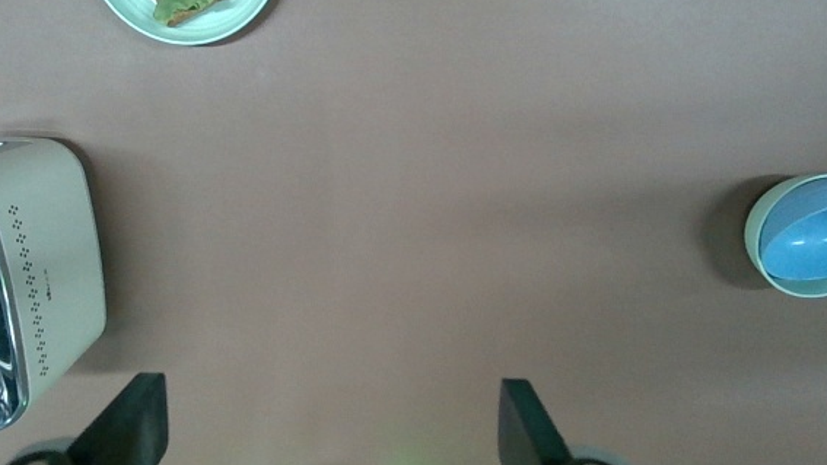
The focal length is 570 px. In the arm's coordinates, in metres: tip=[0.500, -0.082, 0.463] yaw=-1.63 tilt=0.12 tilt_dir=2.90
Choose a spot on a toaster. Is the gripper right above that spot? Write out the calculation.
Toaster: at (0, 263)
Where the gripper would land: (368, 165)
Error right in the picture ~ -0.311 m
Error up in the picture ~ -0.052 m
Picture right, in the arm's axes = (cos(yaw), sin(yaw)) = (cos(-1.63), sin(-1.63)) = (-0.059, -0.998)
Picture up, in the arm's axes = (-sin(yaw), cos(yaw)) = (0.998, -0.059)
Move = error right * picture right + error up * picture up = -0.311 * (-0.059, -0.998) + (-0.052) * (0.998, -0.059) = (-0.034, 0.313) m
New position = tip + move = (0.500, -0.082) + (-0.034, 0.313) = (0.466, 0.231) m
Distance to move = sqrt((-0.034)**2 + 0.313**2) = 0.315 m
Lined up (within 0.02 m)? 0.315 >= 0.02, so no
